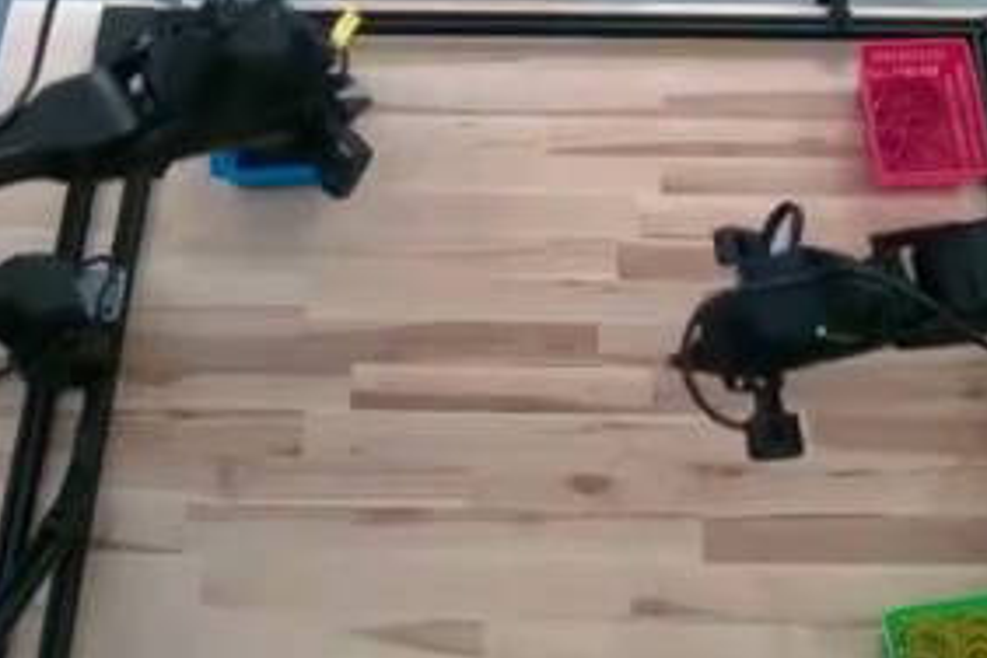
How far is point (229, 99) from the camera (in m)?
0.81
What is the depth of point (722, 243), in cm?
86.9
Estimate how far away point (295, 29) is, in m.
0.87
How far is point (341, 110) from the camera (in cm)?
92.4
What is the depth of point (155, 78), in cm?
79.8
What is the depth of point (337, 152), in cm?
89.2
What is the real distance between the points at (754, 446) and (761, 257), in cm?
14.9
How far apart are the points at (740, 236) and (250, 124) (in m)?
0.39
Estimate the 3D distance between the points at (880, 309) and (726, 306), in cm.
10.8
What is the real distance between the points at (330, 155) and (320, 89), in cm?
11.2
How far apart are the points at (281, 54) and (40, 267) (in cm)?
27.3
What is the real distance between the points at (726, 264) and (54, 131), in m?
0.49
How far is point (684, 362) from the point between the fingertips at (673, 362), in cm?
2.0
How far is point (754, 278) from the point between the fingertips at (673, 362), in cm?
10.5
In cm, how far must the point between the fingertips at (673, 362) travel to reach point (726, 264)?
10.9
